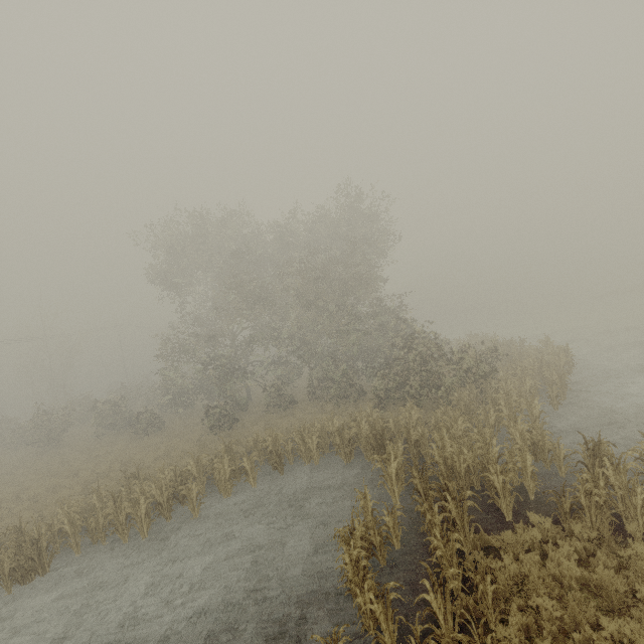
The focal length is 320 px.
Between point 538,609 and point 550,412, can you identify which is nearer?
point 538,609

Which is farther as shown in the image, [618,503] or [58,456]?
[58,456]

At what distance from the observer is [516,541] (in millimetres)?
7816

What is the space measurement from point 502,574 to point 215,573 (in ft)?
25.7

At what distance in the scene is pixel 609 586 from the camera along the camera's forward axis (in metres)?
6.20

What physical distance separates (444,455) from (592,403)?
10263 mm

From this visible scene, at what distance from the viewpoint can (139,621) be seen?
27.9 feet

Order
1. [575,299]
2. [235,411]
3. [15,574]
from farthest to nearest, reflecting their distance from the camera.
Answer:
[575,299], [235,411], [15,574]

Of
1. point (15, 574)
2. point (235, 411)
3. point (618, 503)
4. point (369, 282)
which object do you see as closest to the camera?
point (618, 503)

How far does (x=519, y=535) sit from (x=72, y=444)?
33.2m

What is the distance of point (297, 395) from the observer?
2777cm

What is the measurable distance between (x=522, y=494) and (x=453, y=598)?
4.53 meters

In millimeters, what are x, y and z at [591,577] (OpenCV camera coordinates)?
(5421, 5137, 6484)

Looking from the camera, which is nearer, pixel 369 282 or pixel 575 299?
pixel 369 282

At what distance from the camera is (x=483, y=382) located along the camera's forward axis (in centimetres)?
1706

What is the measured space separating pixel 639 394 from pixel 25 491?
3253 cm

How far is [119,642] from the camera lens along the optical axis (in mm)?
7996

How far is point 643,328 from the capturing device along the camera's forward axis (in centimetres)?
2836

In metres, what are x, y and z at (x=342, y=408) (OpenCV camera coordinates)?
(1.35, 5.63, 21.06)

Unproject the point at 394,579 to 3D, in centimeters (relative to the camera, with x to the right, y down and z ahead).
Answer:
(182, 643, 805)

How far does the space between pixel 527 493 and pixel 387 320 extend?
57.1 ft
